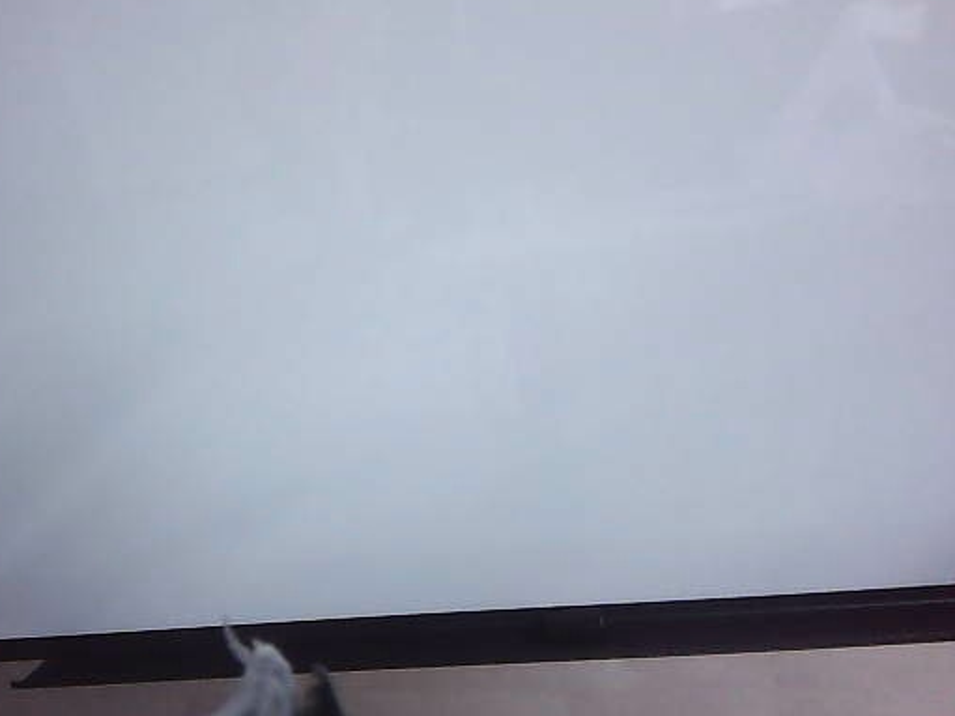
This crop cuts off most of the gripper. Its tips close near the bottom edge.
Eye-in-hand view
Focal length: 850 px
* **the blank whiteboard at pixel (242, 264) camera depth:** 16.4 in
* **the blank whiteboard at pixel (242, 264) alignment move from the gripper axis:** Left by 2.4 in / down by 3.2 in
